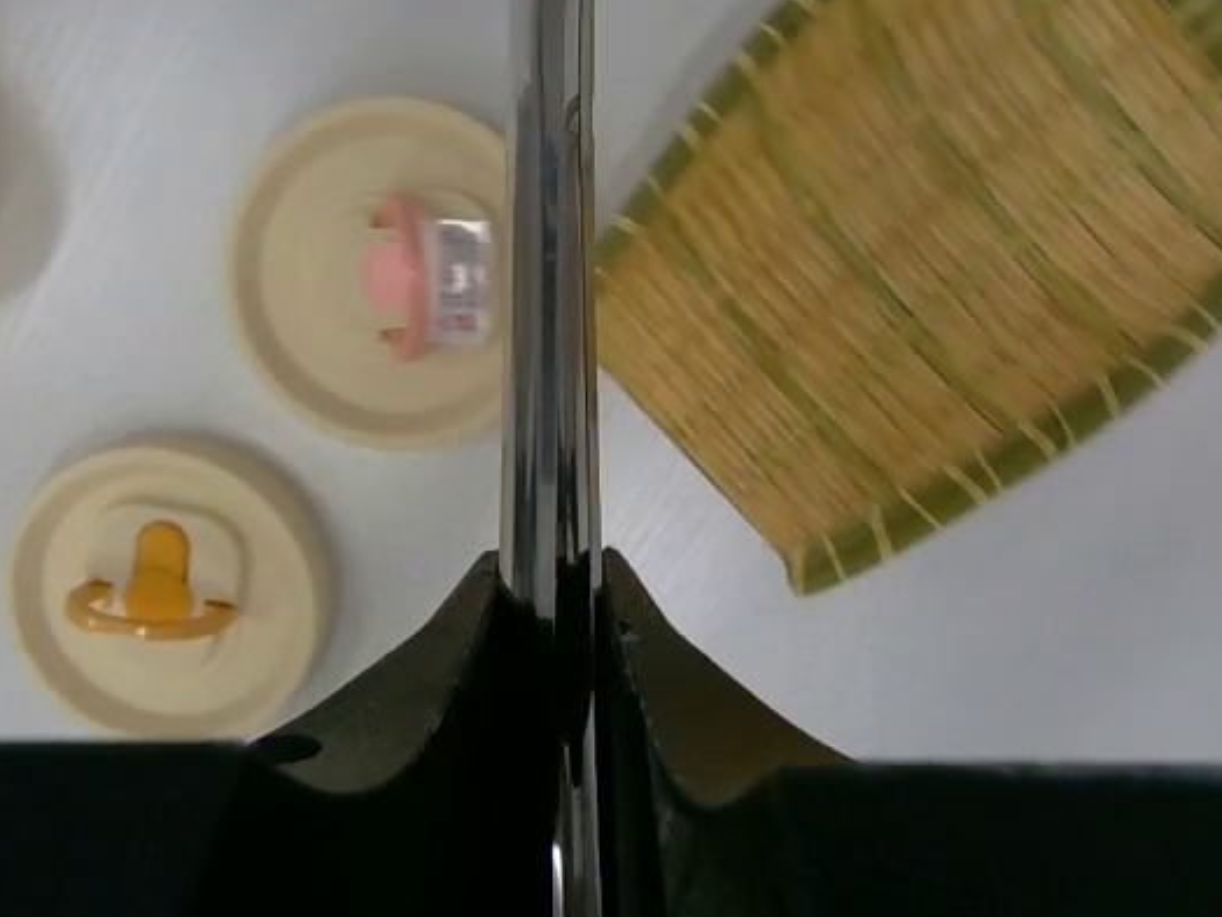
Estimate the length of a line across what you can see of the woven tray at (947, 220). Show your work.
Real size ≈ 16.5 cm
Edges: (770, 12), (1118, 415)
Size in pixels = √((1118 - 770)² + (415 - 12)²) = 532 px
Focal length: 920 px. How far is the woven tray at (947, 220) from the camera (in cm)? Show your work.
Depth = focal length · real size / size in pixels = 920 · 16.5 / 532 = 28.5 cm
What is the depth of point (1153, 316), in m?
0.29
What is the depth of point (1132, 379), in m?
0.28
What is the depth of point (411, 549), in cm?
33.5
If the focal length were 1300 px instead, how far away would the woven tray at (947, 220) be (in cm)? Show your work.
Depth = focal length · real size / size in pixels = 1300 · 16.5 / 532 = 40.3 cm
